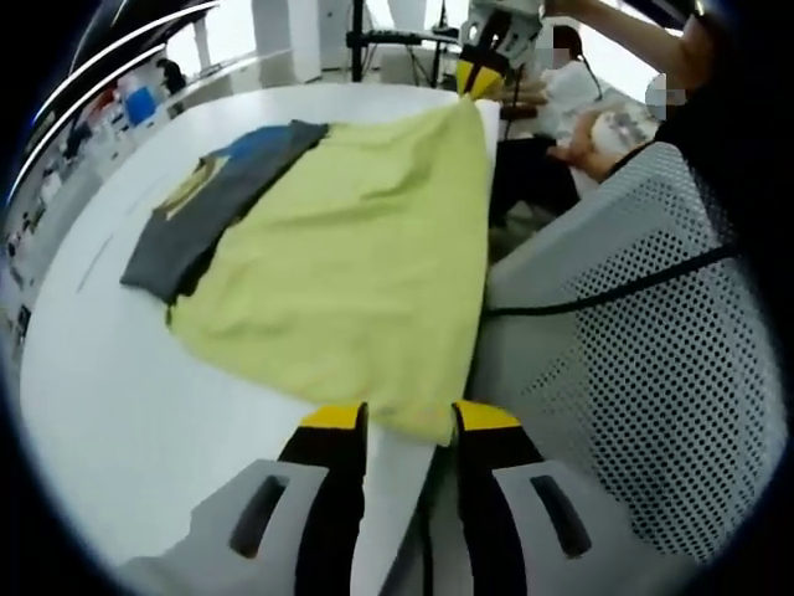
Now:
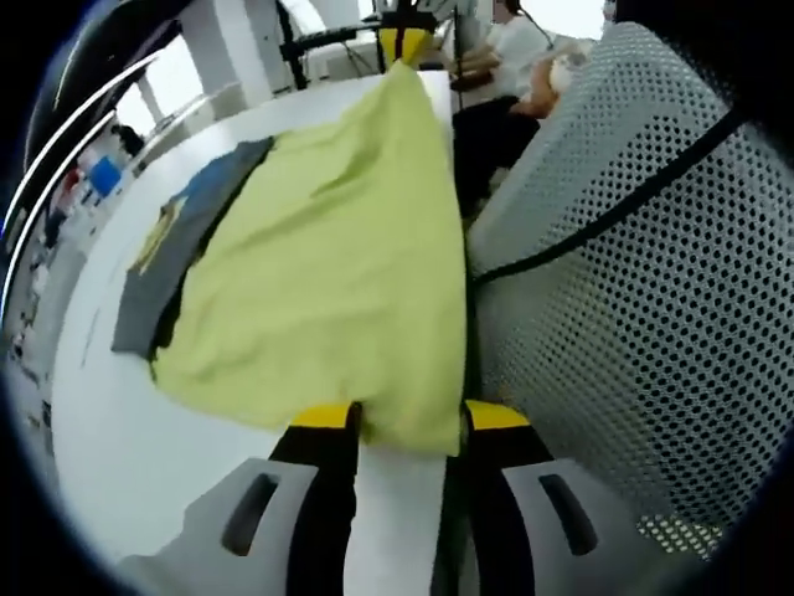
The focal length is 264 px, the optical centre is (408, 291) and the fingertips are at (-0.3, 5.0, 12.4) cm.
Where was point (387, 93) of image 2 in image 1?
[449, 121]
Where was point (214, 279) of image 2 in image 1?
[251, 247]
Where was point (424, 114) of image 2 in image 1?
[477, 151]
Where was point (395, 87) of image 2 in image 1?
[457, 118]
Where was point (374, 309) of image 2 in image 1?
[399, 314]
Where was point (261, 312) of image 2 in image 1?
[297, 291]
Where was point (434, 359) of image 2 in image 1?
[444, 367]
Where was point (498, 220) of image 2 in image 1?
[518, 268]
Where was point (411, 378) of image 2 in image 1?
[422, 379]
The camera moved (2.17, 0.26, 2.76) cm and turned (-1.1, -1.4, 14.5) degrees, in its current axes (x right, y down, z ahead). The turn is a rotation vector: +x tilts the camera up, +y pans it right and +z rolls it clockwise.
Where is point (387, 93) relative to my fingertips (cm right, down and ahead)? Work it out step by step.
Same point in image 1: (449, 121)
Lens distortion: too large to triangulate
Estimated depth ~ 19.9 cm
Right of the camera ~ -2.0 cm
Down from the camera ~ -18.8 cm
Offset = (right, down, depth) - fingertips = (-2.0, -18.8, 19.9) - (-0.3, 5.0, 12.4) = (-1.7, -23.8, 7.5) cm
Would closing now pinch that exact spot? no
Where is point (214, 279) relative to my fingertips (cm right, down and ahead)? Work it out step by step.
Same point in image 1: (251, 247)
Lens distortion: too large to triangulate
Estimated depth ~ 17.2 cm
Right of the camera ~ -15.8 cm
Down from the camera ~ -0.9 cm
Offset = (right, down, depth) - fingertips = (-15.8, -0.9, 17.2) - (-0.3, 5.0, 12.4) = (-15.5, -5.9, 4.8) cm
Would closing now pinch that exact spot? no
